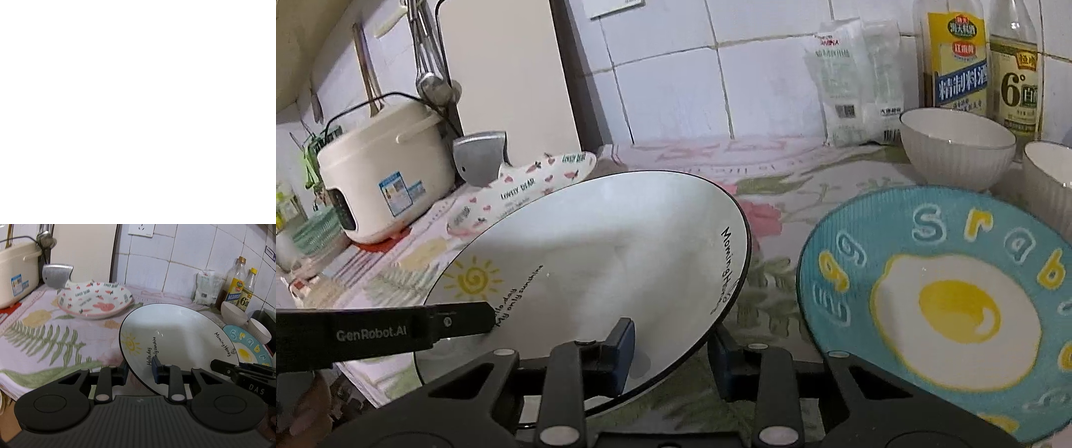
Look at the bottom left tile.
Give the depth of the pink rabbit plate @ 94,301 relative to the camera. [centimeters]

33.7

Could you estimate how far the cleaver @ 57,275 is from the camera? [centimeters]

38.4

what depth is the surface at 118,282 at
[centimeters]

47.8

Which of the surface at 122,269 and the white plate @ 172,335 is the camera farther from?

surface at 122,269

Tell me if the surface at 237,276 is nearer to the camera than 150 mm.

No.

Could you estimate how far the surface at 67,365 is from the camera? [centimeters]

18.1

